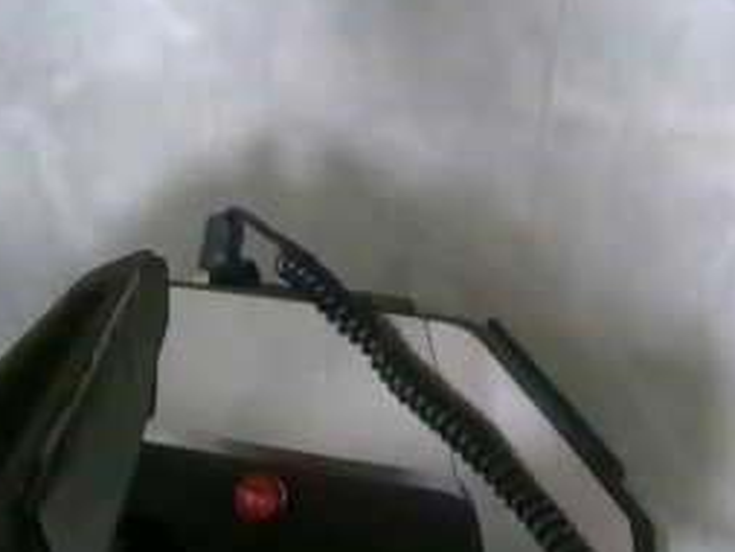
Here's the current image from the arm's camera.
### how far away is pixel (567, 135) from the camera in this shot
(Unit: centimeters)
77.9 centimeters

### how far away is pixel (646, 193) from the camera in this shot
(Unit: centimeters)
75.1 centimeters

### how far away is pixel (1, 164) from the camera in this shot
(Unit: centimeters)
92.9 centimeters

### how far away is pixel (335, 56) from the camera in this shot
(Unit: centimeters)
85.3 centimeters

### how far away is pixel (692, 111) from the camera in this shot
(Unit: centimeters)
75.1 centimeters

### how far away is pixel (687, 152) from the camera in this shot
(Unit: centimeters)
74.7 centimeters

